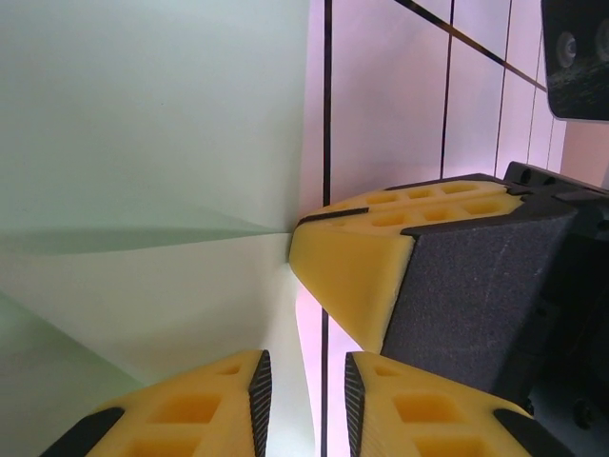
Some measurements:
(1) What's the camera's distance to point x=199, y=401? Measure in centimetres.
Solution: 7 centimetres
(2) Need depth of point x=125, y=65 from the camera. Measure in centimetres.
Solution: 8 centimetres
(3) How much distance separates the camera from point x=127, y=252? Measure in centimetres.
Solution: 8 centimetres
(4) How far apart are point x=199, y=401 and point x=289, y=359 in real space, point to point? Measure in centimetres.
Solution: 6 centimetres
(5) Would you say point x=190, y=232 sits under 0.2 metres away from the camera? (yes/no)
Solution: Yes
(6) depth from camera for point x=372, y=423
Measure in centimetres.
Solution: 7 centimetres
